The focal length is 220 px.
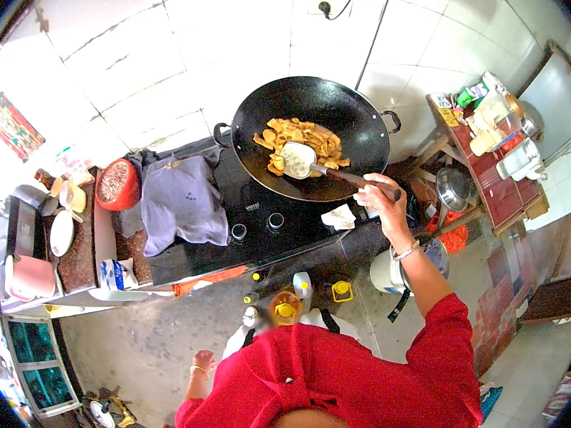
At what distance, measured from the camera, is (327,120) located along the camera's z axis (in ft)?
2.162

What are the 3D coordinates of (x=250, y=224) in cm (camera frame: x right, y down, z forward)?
(-14.0, 4.0, 88.1)

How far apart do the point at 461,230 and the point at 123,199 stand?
193.9 centimetres

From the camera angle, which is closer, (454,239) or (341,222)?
(341,222)

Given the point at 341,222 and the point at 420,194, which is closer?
the point at 341,222

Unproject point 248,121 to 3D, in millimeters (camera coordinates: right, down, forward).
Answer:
(-103, -260, 579)

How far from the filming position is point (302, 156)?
56.3 cm

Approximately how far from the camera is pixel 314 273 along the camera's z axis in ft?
4.135

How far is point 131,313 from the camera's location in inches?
43.94

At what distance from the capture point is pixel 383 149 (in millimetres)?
567

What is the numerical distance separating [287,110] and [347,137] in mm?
207

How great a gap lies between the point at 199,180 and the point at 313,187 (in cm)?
32.9

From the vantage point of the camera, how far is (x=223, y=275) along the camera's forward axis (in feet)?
3.690

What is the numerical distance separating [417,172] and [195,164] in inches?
57.60

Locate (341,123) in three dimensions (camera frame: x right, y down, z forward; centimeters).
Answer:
(17.4, -28.3, 63.9)

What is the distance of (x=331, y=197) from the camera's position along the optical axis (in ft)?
2.092

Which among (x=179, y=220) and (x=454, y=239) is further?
(x=454, y=239)

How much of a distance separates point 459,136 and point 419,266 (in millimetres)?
985

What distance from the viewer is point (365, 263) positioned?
1.274 m

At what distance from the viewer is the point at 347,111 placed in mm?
629

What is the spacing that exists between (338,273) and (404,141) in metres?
0.955
